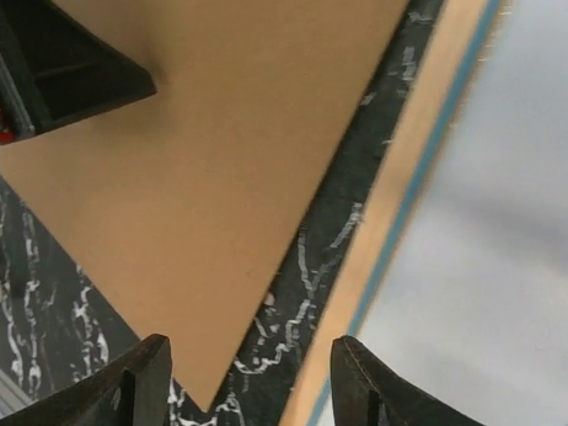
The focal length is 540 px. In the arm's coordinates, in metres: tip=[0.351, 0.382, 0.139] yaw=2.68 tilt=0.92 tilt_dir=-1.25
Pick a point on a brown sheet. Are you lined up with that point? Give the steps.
Brown sheet: at (167, 186)
Where the gripper would land, going straight down: (430, 271)
Gap right in the picture ≈ -0.175 m
Gap up in the picture ≈ 0.026 m
Picture right, in the arm's axes = (cos(yaw), sin(yaw)) = (cos(2.68), sin(2.68)) = (-0.895, 0.445)
Picture up, in the arm's axes = (-sin(yaw), cos(yaw)) = (-0.445, -0.895)
Move = gap right × picture right + gap up × picture up = -0.175 × (-0.895, 0.445) + 0.026 × (-0.445, -0.895) = (0.145, -0.101) m
New position = tip + move = (0.351, 0.382) + (0.145, -0.101) = (0.496, 0.281) m
Distance to move = √(0.145² + (-0.101)²) = 0.177 m
Lined up (within 0.02 m)? 0.177 ≥ 0.02, so no
